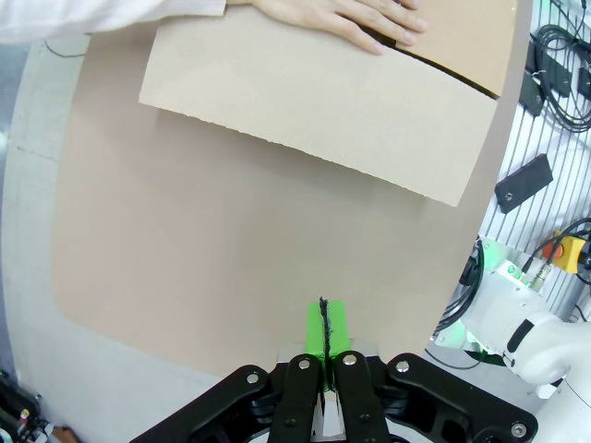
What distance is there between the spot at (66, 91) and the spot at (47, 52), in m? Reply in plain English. The distance is about 0.265 m.
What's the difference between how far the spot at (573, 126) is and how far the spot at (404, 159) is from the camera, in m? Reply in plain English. About 0.205 m further away.
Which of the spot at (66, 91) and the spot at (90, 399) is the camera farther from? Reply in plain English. The spot at (90, 399) is further away.
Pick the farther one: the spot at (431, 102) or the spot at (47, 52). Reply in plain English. The spot at (47, 52).
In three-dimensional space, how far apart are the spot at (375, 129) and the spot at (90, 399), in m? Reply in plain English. Estimated: 1.940 m.
